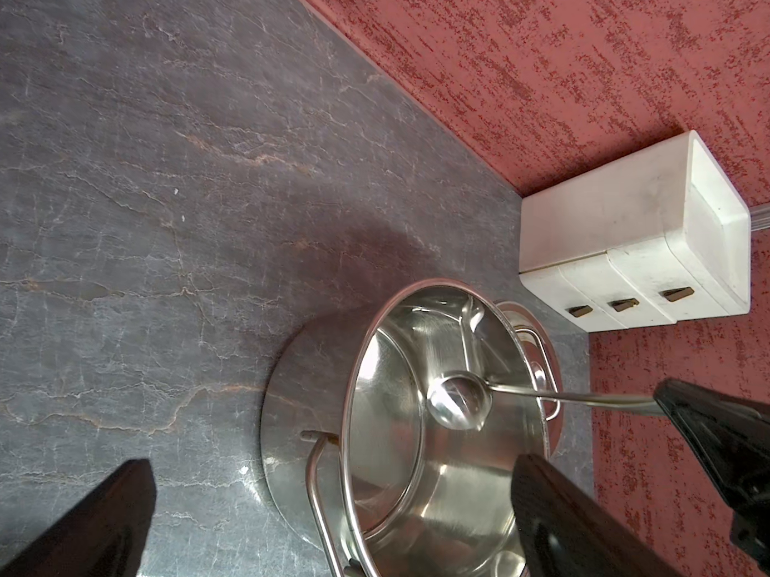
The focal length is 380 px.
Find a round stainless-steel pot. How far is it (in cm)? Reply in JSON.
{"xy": [398, 502], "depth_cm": 46.2}
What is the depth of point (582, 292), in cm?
69.6
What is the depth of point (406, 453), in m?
0.49
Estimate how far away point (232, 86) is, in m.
0.47
